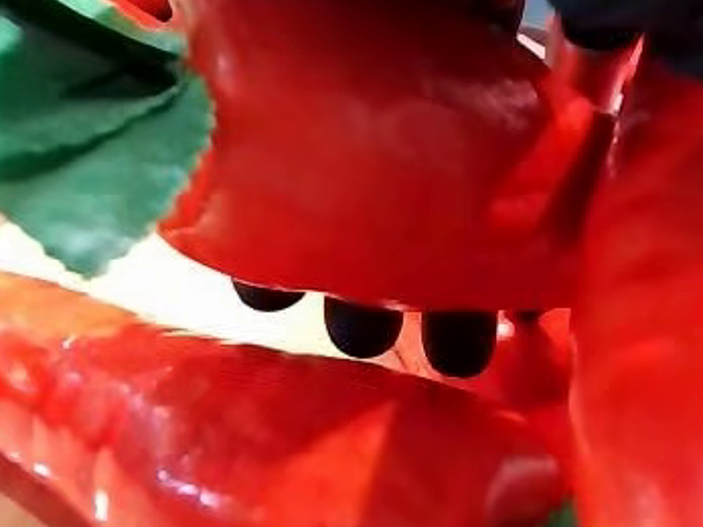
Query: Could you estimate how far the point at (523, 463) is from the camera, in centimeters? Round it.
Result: 9
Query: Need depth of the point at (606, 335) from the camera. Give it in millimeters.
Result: 65
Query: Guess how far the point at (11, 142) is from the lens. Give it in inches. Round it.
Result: 3
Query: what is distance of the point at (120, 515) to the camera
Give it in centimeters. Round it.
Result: 9
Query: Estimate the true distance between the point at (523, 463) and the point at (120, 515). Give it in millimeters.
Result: 61
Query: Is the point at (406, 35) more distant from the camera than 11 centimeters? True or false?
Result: False.
